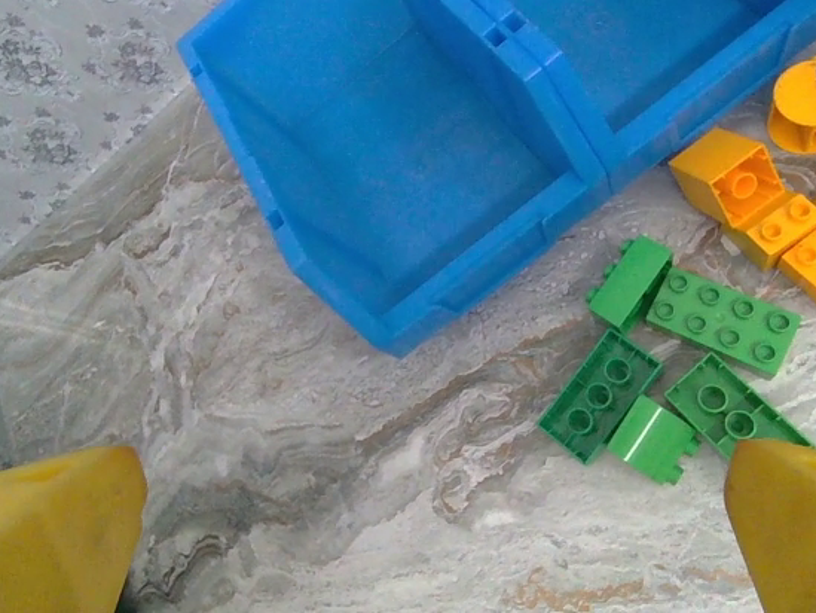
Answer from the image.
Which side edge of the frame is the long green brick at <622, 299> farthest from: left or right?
Left
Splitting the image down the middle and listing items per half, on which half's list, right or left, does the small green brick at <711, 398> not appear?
Left
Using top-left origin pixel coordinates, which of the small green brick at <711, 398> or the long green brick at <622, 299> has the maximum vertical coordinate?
The small green brick
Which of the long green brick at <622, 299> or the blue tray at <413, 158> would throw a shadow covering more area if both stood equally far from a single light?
The blue tray
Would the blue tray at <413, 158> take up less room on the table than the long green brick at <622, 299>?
No
